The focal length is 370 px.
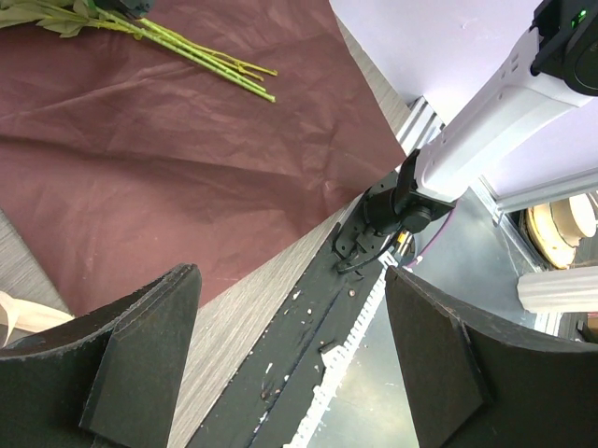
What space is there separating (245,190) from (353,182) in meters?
0.187

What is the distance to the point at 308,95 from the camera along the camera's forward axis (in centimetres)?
56.5

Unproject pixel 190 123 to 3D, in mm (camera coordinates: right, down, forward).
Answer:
(-134, -125, 447)

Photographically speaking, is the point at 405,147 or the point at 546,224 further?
the point at 546,224

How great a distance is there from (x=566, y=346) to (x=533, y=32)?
31.2 cm

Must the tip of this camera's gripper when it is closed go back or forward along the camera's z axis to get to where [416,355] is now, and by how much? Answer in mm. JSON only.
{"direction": "back", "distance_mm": 39}

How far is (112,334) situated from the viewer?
7.8cm

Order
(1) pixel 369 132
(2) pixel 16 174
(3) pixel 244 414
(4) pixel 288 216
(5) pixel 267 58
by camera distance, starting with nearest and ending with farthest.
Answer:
(2) pixel 16 174 → (3) pixel 244 414 → (4) pixel 288 216 → (5) pixel 267 58 → (1) pixel 369 132

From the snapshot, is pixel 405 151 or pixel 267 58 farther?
pixel 405 151

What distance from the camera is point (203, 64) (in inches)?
18.47

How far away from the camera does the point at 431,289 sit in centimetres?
11.0

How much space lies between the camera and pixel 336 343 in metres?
0.488

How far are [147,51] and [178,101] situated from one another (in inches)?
2.65

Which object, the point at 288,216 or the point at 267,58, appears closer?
the point at 288,216

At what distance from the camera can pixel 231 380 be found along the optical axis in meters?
0.407

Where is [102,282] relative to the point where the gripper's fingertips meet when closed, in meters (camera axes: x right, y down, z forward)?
(-0.190, 0.037, 0.207)

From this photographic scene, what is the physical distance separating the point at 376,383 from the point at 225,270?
0.270m

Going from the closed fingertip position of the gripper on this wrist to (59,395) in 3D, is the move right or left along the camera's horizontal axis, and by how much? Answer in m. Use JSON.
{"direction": "left", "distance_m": 0.037}

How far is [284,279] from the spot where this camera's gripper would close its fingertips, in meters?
0.326

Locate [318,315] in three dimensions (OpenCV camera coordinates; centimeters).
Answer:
(2.4, 11.9, 48.6)

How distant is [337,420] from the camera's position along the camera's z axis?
46.7cm

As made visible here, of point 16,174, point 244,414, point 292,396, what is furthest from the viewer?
point 292,396

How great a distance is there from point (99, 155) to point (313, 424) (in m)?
0.395

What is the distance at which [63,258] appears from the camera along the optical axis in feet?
1.128

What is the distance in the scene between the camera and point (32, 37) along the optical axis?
369 mm

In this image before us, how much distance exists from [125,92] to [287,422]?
423mm

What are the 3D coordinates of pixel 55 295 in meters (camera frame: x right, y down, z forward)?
(-0.225, 0.064, 0.335)
